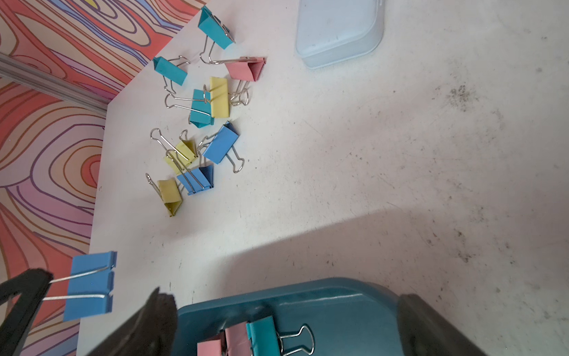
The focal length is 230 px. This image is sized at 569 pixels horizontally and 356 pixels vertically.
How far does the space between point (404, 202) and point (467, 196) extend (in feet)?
0.142

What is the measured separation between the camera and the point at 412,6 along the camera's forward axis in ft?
0.721

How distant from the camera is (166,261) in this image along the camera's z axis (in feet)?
1.204

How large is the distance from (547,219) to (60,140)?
2.876 ft

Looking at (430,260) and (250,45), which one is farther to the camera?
(250,45)

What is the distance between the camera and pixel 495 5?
18.0 centimetres

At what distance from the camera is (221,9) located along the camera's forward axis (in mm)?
419

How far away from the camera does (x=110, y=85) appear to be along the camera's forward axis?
2.150ft

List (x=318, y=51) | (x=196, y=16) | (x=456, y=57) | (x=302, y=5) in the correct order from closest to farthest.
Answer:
(x=456, y=57), (x=318, y=51), (x=302, y=5), (x=196, y=16)

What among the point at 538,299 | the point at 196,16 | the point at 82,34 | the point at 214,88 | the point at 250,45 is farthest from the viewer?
the point at 82,34

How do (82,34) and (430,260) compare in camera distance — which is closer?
(430,260)

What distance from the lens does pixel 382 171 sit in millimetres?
207

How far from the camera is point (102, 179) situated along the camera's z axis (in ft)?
1.905

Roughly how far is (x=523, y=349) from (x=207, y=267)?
306 millimetres

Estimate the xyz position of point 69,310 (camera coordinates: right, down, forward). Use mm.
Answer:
(-178, 103, 196)

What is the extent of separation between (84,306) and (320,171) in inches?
9.26

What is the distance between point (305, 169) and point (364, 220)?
0.082 m

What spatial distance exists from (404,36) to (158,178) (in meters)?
0.429

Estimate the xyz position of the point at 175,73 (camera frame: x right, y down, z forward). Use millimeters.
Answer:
(-202, -180, 431)

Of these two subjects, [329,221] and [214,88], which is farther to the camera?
[214,88]

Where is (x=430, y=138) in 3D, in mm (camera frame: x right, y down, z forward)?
(123, -31, 189)

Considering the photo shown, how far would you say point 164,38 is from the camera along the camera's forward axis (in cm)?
55.0

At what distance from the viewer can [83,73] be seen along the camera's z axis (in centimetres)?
61.2
